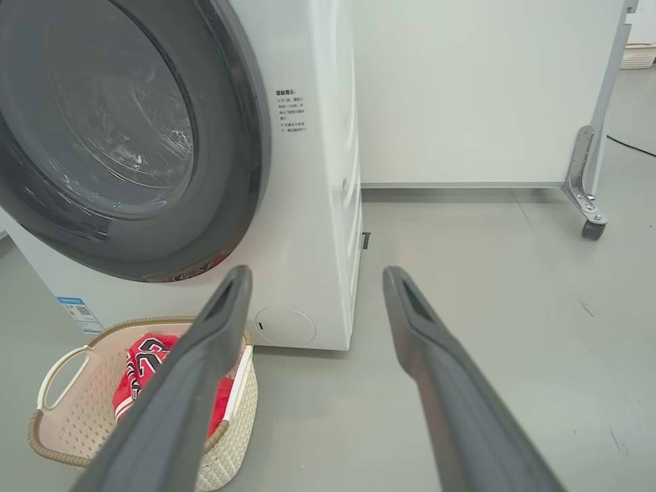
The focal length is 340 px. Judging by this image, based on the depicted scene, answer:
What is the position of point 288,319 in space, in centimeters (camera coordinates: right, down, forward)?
(-6.6, 12.0, 54.6)

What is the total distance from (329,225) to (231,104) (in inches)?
7.21

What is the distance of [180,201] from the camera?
1.370 ft

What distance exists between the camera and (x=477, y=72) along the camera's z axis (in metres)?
0.799

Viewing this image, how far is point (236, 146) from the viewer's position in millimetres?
340

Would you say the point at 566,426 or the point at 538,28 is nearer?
the point at 566,426

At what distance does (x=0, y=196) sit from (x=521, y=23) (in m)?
1.015

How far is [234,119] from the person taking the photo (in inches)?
12.79

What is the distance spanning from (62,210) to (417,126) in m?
0.804

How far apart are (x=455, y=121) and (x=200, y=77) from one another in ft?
2.405

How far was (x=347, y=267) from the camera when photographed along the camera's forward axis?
0.547m

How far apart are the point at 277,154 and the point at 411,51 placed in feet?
1.965

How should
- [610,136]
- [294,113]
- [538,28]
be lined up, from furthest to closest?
[610,136] → [538,28] → [294,113]

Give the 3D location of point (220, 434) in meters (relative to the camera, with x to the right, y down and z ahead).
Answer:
(-0.118, 0.208, 0.359)

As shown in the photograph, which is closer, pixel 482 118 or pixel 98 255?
pixel 98 255

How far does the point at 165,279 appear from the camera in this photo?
0.469m

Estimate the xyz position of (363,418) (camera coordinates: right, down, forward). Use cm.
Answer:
(5.3, 25.9, 50.9)

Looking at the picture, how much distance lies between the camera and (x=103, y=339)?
0.504 meters

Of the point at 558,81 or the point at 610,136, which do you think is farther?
the point at 610,136

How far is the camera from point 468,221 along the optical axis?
0.931 m

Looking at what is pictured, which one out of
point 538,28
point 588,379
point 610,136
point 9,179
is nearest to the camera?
point 9,179

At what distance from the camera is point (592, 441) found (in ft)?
1.497

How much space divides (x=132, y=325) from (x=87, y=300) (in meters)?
0.155
